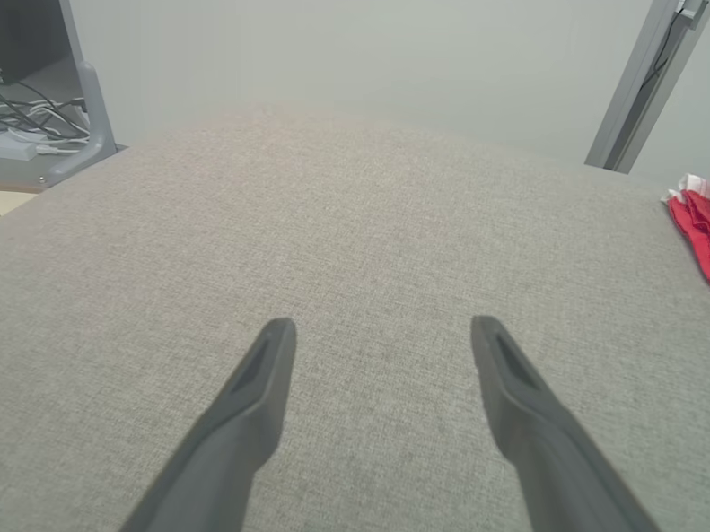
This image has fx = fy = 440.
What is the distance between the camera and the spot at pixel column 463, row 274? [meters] I'd estimate 0.249 m.
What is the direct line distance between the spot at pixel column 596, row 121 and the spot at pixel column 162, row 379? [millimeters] Approximately 653 mm.
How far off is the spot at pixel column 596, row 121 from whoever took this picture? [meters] The depth is 0.615 m.
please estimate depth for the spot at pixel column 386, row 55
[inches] It's 26.4 in away.
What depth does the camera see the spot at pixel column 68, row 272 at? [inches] 9.6 in, roughly.
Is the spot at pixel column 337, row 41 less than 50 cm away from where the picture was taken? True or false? False.
